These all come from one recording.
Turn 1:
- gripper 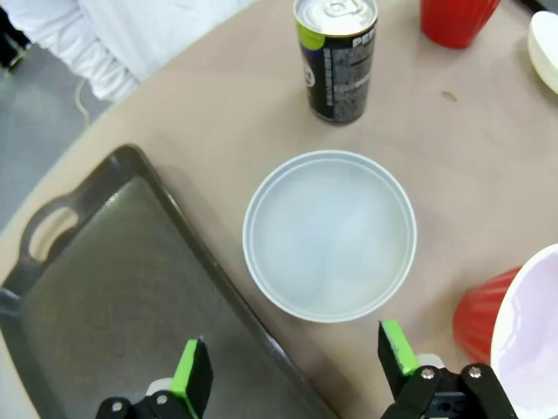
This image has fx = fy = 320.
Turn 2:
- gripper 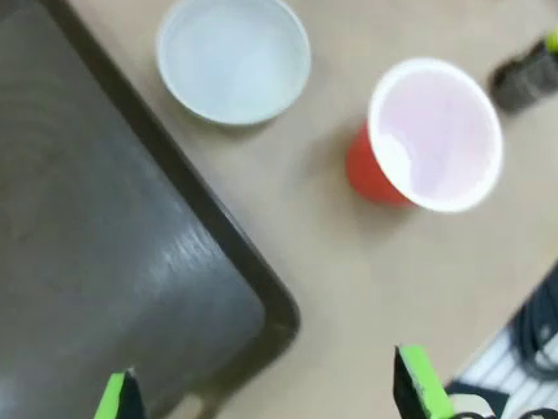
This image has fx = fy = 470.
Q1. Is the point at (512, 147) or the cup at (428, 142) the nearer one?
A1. The cup at (428, 142)

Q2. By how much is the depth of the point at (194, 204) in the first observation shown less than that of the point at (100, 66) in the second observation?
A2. 3.2 in

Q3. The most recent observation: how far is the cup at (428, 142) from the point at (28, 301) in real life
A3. 13.1 in

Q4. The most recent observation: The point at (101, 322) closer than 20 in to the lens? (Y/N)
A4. Y

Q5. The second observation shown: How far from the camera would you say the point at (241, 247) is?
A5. 13.6 in

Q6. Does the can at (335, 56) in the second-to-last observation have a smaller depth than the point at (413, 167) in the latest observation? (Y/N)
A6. Y

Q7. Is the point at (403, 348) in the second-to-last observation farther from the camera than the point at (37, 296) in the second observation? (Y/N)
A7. N

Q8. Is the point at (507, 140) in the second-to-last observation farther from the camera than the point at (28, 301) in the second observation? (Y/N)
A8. N

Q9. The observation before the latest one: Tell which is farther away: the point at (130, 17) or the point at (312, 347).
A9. The point at (130, 17)

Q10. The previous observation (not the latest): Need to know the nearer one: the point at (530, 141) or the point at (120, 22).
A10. The point at (530, 141)

